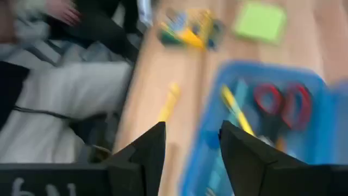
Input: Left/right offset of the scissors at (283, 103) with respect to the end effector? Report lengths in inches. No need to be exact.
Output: 5in to the right
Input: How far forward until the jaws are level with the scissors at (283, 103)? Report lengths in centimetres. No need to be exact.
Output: About 13cm
